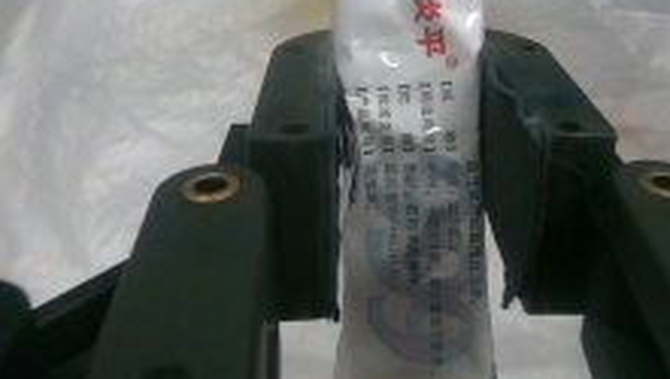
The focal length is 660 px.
depth difference (the surface at (40, 4) farther than the surface at (307, 183)) = 20.8 cm
the white tube at (416, 144) compared to the surface at (253, 74), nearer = the white tube at (416, 144)
the surface at (580, 68) distance from lens = 28.9 cm
depth reading for the surface at (456, 377) = 9.8 cm
camera distance the surface at (650, 40) minus the surface at (459, 259) = 20.4 cm
d(the white tube at (416, 144), the surface at (650, 40)) = 25.6 cm
